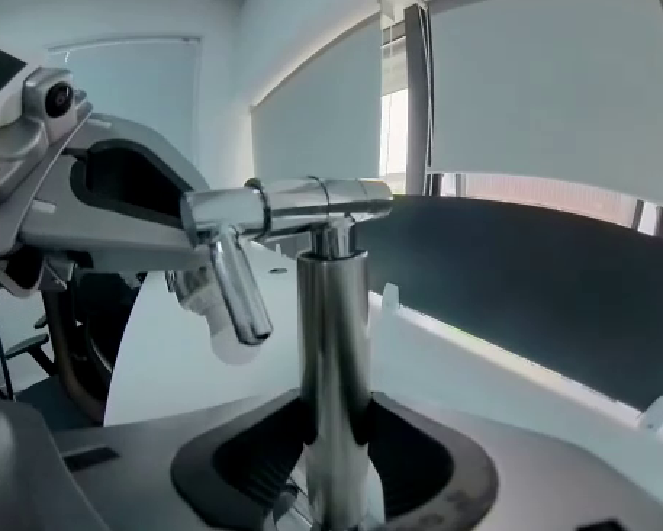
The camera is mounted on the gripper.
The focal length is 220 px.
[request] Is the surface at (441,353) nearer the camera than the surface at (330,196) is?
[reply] No.
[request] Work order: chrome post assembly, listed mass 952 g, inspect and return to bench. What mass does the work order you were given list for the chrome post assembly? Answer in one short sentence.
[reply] The listed mass is 952 g.
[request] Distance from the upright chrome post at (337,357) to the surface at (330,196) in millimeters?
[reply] Approximately 54 mm.
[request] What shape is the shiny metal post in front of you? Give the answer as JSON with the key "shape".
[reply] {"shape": "cylinder"}
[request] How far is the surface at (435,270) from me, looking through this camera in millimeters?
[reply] Approximately 387 mm.
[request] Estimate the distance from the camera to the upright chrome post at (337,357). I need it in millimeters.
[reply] Approximately 73 mm.
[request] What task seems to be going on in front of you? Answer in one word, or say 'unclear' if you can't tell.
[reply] Unclear
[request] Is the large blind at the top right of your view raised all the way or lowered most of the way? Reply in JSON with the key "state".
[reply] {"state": "lowered most of the way"}
